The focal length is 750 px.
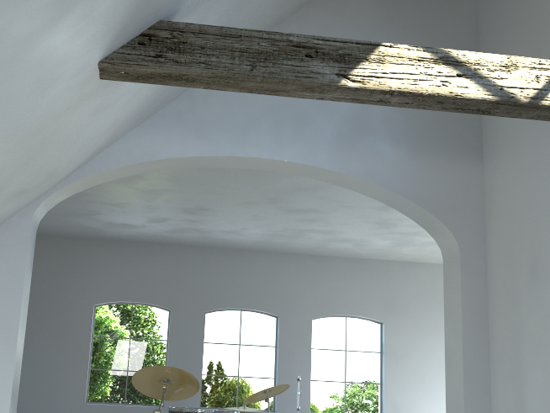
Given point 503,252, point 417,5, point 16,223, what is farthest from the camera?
point 417,5

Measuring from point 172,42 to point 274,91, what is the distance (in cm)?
52

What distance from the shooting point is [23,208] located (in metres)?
4.20

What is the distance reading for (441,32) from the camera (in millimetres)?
4969

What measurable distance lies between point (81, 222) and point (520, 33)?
17.8 feet

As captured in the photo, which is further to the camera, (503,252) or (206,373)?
(206,373)

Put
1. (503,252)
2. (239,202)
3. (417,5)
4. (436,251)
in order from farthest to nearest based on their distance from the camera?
(436,251) → (239,202) → (417,5) → (503,252)

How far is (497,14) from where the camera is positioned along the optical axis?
15.7 feet

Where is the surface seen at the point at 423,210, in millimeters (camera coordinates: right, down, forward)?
(917, 26, 4696)

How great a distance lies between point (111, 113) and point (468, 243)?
2.30 meters

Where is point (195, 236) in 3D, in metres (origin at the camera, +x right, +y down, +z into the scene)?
(-0.96, 0.36, 8.91)

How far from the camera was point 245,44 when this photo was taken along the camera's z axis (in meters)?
3.33

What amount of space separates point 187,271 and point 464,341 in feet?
17.8

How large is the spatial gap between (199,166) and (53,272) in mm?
5134

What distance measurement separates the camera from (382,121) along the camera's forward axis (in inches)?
187

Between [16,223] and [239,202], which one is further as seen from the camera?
[239,202]

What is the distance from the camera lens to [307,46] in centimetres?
338

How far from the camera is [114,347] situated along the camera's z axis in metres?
9.20

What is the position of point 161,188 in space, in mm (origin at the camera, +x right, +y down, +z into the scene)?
(-1034, -160, 6708)

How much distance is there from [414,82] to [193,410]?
444 cm

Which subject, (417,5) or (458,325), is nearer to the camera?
(458,325)

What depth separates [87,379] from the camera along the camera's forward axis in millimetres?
8960

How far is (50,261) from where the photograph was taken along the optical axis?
9182 millimetres
